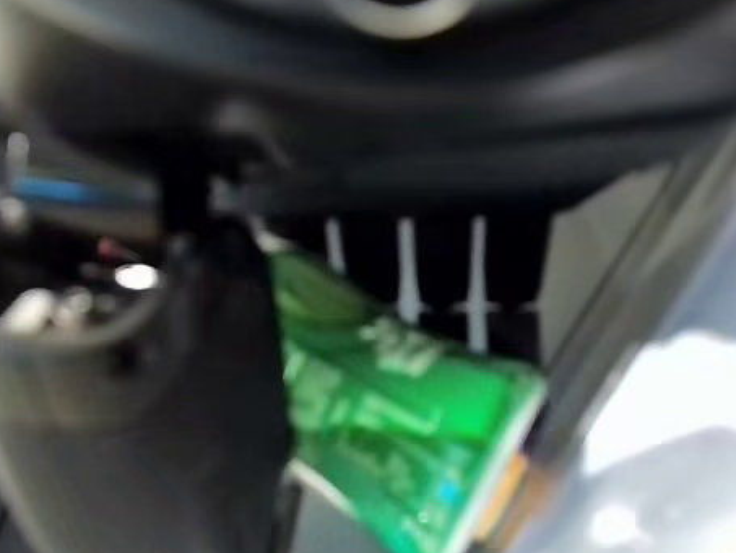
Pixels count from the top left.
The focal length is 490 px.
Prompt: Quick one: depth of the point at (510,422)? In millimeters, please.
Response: 96 millimeters

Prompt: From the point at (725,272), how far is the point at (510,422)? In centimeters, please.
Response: 4.9 centimeters

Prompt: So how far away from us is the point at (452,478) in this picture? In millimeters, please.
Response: 94 millimeters

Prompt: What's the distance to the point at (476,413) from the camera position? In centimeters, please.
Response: 9.7 centimeters

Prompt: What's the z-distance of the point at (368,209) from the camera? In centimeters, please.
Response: 8.6 centimeters

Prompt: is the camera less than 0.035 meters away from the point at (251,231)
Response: no

